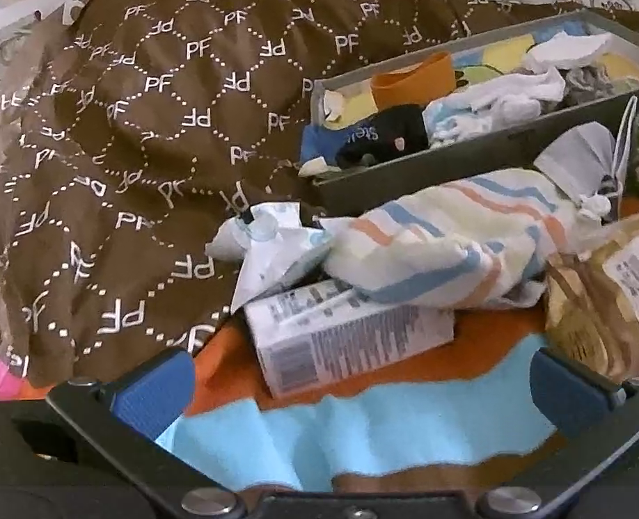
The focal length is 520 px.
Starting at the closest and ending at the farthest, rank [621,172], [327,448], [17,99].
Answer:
1. [327,448]
2. [621,172]
3. [17,99]

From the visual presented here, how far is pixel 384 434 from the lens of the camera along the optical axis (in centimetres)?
22.3

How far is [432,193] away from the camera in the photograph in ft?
1.108

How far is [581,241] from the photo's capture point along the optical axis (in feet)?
0.881

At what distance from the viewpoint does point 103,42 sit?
630 mm

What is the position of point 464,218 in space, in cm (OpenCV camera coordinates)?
(9.1, -2.6, 31.7)

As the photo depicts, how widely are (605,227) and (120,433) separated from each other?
0.876 feet

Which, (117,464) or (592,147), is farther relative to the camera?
(592,147)

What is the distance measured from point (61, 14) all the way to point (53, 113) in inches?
10.73

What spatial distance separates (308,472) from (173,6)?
634 mm

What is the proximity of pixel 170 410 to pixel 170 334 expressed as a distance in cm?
18.0

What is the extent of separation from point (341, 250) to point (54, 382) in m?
0.182

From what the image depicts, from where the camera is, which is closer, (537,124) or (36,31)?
(537,124)

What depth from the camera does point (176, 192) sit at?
1.451 feet

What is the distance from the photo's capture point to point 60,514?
55 millimetres

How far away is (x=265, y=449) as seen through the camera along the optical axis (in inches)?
8.46

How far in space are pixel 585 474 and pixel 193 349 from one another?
0.239 m

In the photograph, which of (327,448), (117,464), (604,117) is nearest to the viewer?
(117,464)

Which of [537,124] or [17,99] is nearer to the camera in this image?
[537,124]

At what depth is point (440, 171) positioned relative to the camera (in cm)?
38.9

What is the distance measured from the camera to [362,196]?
408mm

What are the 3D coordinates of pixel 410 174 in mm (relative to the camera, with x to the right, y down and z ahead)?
(70, -65, 393)

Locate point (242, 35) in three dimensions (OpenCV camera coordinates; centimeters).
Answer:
(-10.1, -28.0, 61.0)
